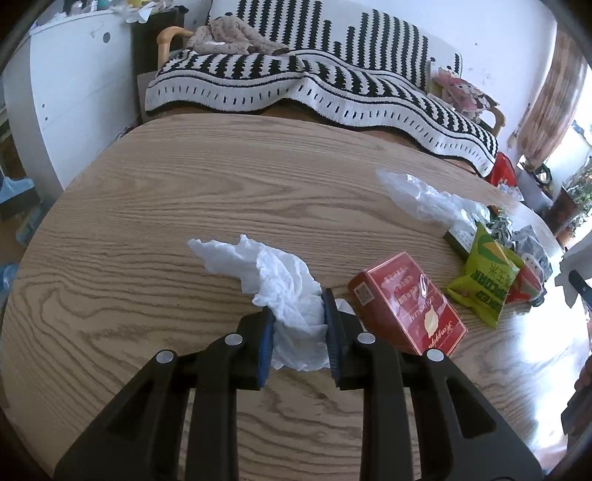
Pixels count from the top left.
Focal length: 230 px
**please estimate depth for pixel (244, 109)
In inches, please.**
28.5 inches.

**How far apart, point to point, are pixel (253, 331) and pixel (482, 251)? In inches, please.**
8.2 inches.

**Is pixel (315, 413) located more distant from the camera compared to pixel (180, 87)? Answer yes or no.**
No.

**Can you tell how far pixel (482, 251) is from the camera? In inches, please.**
6.4 inches.

